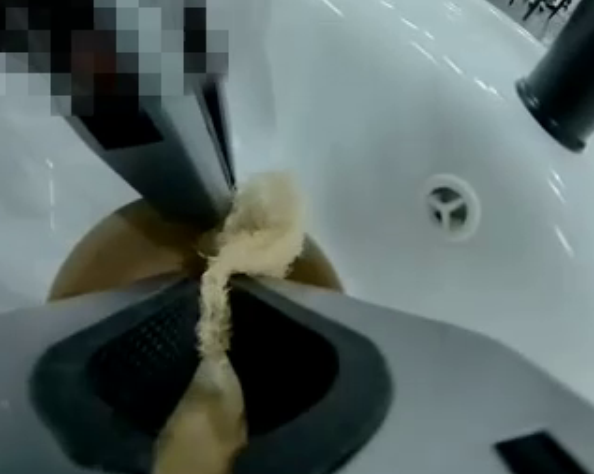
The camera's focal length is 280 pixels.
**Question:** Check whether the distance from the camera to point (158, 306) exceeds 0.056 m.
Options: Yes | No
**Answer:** Yes

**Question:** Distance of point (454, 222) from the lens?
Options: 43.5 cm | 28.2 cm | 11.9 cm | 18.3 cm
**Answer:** 11.9 cm

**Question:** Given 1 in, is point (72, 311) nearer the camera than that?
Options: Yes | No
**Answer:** No

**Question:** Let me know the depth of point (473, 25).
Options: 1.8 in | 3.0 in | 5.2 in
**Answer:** 5.2 in

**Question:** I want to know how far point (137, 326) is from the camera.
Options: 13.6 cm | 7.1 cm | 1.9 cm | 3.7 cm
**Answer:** 7.1 cm

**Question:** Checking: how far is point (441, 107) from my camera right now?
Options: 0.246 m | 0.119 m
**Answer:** 0.119 m

